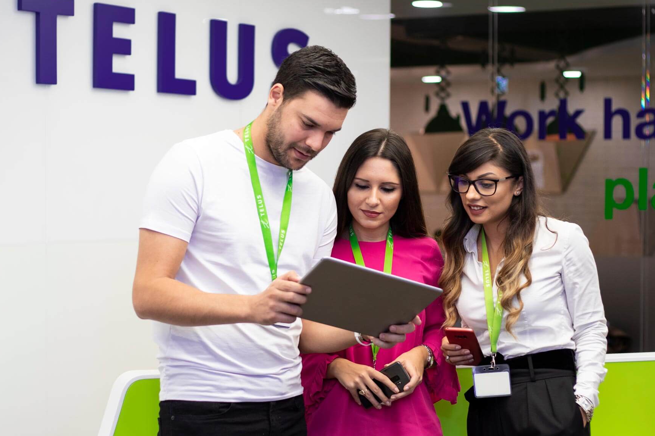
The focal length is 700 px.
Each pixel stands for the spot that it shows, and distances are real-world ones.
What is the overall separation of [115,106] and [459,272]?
235cm

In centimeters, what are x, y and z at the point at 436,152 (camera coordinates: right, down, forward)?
(105, -63, 674)

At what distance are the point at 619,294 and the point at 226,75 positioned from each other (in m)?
4.35

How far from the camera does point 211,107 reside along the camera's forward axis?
4212 mm

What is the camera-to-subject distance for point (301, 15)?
14.9ft

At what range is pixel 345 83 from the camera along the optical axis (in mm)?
2003

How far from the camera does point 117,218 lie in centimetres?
394

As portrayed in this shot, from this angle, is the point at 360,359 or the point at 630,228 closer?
the point at 360,359

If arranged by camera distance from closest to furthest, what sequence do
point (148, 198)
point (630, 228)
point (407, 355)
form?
point (148, 198) → point (407, 355) → point (630, 228)

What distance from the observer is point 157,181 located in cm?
182

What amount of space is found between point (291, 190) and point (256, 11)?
8.60 feet

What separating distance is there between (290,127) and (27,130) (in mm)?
2298

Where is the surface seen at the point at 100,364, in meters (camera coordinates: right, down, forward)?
(-1.29, 0.84, 3.98)

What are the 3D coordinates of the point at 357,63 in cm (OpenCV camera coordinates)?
(20, -104, 473)

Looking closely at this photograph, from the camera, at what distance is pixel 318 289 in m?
1.65

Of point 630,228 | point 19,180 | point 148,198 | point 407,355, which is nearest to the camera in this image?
point 148,198

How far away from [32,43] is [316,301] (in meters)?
2.76

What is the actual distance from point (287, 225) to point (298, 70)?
1.44 feet

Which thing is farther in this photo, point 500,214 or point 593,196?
point 593,196

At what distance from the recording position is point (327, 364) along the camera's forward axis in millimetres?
2303

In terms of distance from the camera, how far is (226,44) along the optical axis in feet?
13.9

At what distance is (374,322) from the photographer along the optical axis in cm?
181
